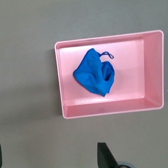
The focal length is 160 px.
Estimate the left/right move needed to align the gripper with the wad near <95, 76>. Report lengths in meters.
right: 0.131 meters

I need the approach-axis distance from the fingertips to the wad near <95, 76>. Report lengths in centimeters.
38.6 centimeters

